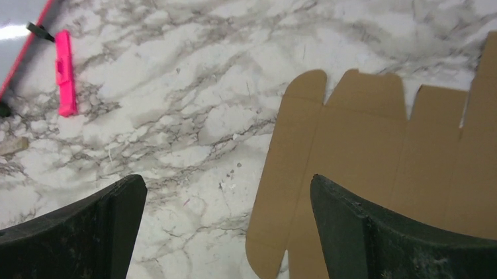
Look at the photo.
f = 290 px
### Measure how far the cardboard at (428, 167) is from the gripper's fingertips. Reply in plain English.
Distance from the claw tips to the cardboard is estimated at 25.1cm.

